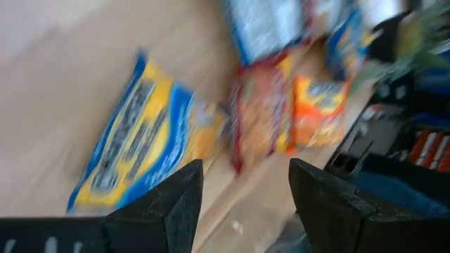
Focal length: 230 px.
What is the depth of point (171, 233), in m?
0.062
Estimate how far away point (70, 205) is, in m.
0.171
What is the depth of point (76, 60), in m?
0.174
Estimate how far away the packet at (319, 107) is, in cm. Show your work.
Real span ≈ 10.2 cm
Edge pixels: (319, 146), (320, 80)
Span in pixels = √((320 − 319)² + (146 − 80)²) = 66 px
Distance = focal length × real span / span in pixels = 230 × 10.2 / 66 = 35.5 cm
